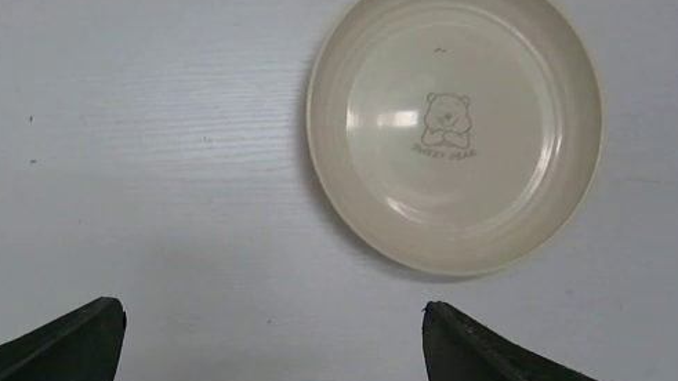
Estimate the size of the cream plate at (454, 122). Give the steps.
Physical span ≈ 20.0 cm
Edges: (348, 13), (561, 226)
Apparent span = sqrt((561 - 348)^2 + (226 - 13)^2) = 301 px
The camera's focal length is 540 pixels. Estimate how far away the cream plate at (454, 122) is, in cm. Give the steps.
Distance = focal length * physical span / apparent span = 540 * 20.0 / 301 = 35.9 cm
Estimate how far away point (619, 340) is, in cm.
38.6
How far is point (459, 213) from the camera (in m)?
0.37
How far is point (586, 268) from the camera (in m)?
0.38
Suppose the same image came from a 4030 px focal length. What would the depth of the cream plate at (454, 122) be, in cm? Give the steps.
Distance = focal length * physical span / apparent span = 4030 * 20.0 / 301 = 267.8 cm
